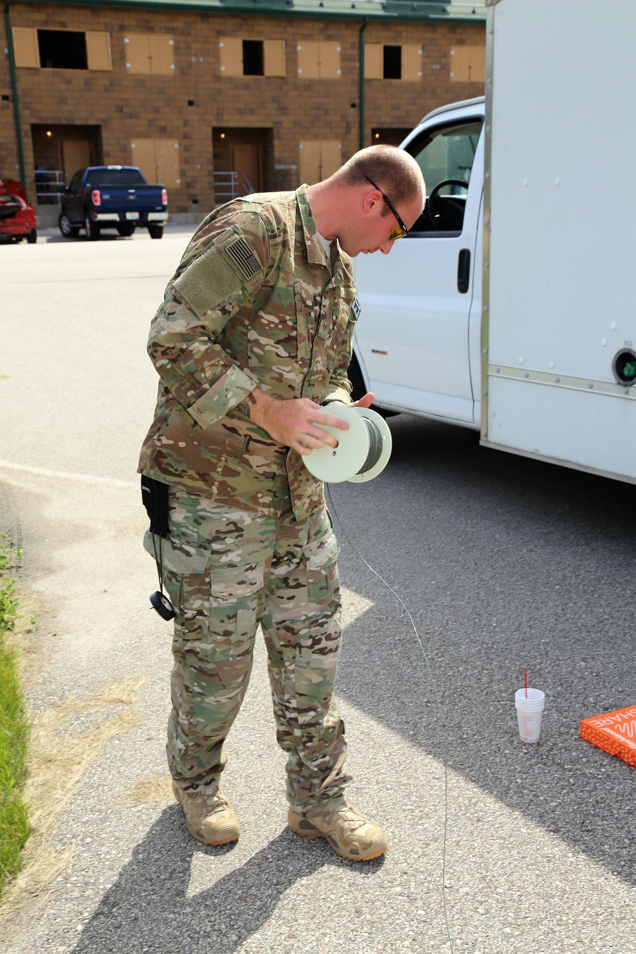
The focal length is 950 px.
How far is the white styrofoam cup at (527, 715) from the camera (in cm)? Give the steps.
Edges: (530, 687), (530, 742)
Actual size ≈ 18.4 cm
Size in pixels = 742 − 687 = 55 px
Depth = focal length × actual size ÷ size in pixels = 950 × 18.4 ÷ 55 = 317.8 cm
